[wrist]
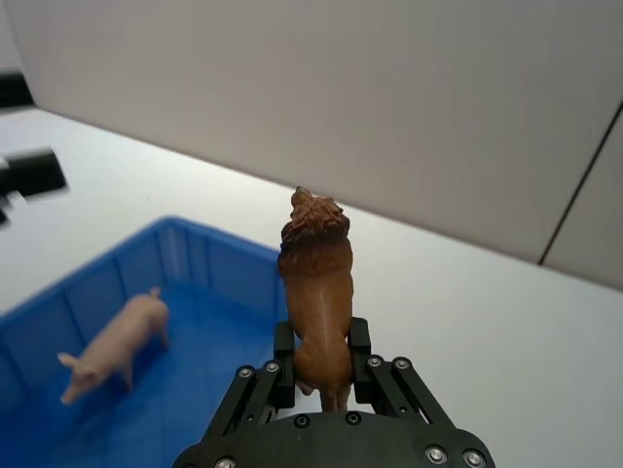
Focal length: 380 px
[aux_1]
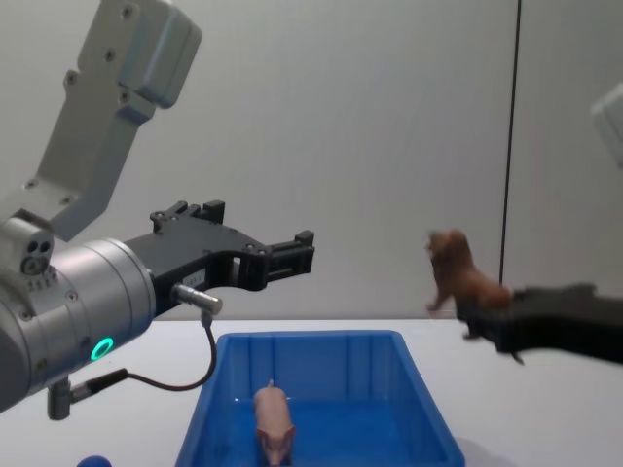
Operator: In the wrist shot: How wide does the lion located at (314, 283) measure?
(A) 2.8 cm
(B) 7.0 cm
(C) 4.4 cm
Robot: A
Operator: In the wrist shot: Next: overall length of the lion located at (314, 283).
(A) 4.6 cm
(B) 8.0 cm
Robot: B
